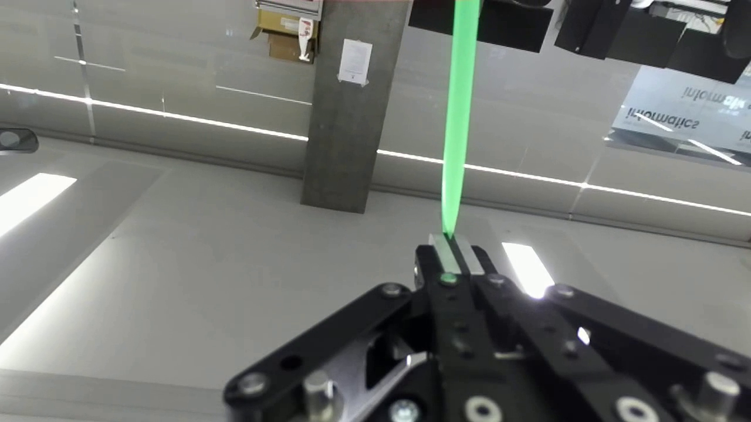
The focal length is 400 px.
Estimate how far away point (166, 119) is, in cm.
368.1
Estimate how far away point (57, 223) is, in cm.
260.0
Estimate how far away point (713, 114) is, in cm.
398.4
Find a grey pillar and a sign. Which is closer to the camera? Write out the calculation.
Grey pillar: pixel (347, 140), depth: about 327.4 cm
Sign: pixel (680, 106), depth: about 392.5 cm
Comparison: 327.4 < 392.5
Closer: grey pillar
